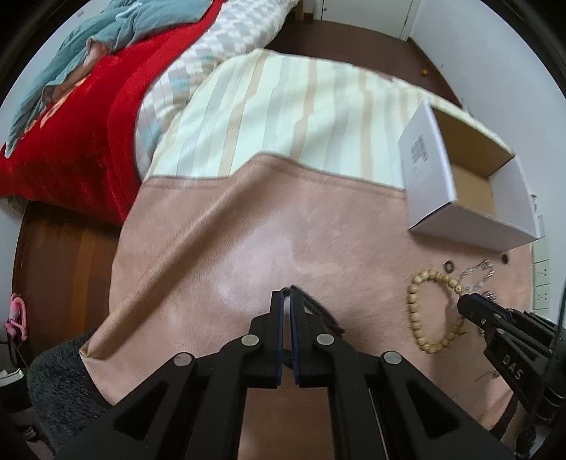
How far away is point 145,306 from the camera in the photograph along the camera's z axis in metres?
0.152

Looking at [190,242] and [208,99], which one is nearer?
[190,242]

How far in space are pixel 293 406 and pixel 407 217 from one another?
20.7cm

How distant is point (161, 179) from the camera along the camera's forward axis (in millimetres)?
193

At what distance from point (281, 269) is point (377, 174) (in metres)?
0.138

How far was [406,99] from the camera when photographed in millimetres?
236

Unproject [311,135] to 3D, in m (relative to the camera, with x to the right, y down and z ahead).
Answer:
(0.025, -0.101, 0.191)

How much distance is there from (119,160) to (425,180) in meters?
0.358

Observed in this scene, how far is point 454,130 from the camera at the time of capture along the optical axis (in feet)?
0.540

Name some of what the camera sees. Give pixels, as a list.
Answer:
- red blanket [78, 134]
- black band [318, 308]

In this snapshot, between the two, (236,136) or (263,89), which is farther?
(263,89)

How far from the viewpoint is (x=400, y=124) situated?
0.224 meters

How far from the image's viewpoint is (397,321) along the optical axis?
6.56 inches

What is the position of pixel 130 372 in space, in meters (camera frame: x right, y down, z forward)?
(-0.155, 0.133, 0.146)

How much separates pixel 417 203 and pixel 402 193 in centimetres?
3.0

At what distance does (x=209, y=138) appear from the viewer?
0.206 m

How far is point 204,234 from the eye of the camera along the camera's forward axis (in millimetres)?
164

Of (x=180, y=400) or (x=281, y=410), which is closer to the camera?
(x=180, y=400)
